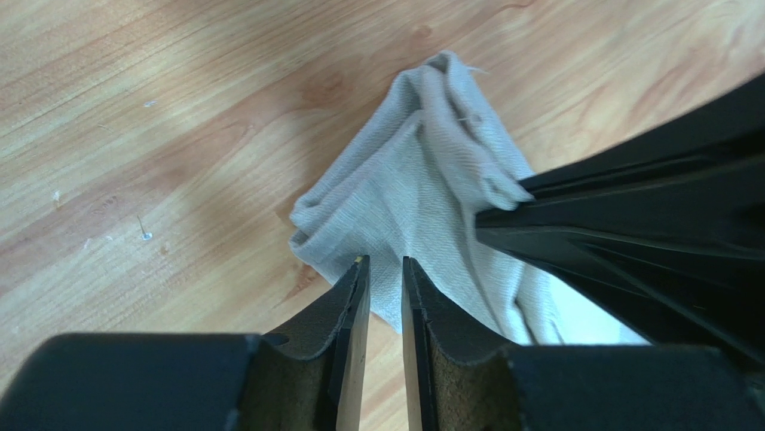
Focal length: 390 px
lateral correction for the cloth near column 399, row 169: Right 0.5 cm.
the cloth near column 399, row 169 ahead of fingertips along the gripper's axis: 3.2 cm.
